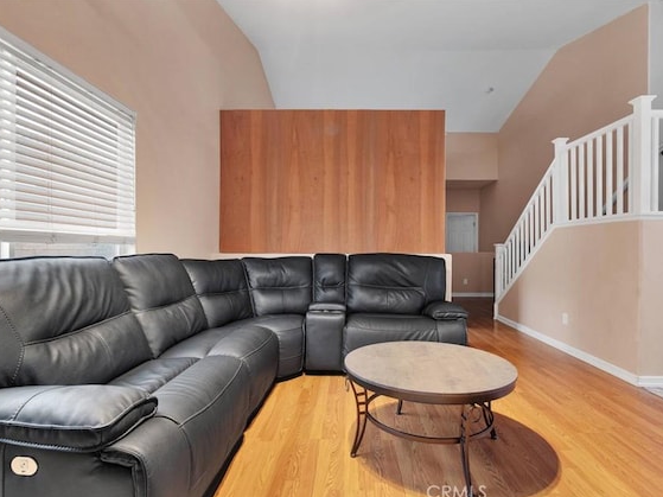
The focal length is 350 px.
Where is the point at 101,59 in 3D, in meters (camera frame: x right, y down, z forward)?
(-1.43, -1.17, 2.15)

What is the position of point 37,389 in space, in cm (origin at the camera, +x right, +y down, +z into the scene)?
(-93, 45, 109)

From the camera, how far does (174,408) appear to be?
124 centimetres

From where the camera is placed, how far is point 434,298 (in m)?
3.45

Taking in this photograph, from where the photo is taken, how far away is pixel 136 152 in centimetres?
252

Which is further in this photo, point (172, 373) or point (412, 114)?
point (412, 114)

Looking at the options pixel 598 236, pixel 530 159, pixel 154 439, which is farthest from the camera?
pixel 530 159

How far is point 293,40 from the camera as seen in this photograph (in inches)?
195

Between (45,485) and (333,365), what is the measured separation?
216 centimetres

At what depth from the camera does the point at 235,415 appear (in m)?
1.62

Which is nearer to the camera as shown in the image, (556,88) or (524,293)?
(524,293)

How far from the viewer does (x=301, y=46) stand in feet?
16.9

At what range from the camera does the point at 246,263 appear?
3.48m

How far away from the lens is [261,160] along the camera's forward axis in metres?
4.00

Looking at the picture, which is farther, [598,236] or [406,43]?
[406,43]

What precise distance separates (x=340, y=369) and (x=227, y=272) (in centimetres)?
132

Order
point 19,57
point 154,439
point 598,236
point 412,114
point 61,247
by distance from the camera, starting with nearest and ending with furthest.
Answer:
point 154,439 < point 19,57 < point 61,247 < point 598,236 < point 412,114

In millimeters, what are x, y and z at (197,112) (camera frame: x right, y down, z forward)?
(-1328, -1348, 3439)

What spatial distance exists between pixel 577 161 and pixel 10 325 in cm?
518

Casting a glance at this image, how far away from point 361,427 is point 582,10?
541 centimetres

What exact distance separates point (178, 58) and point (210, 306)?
217 centimetres

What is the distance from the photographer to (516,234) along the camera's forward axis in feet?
16.4

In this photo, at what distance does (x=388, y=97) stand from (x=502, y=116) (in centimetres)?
266
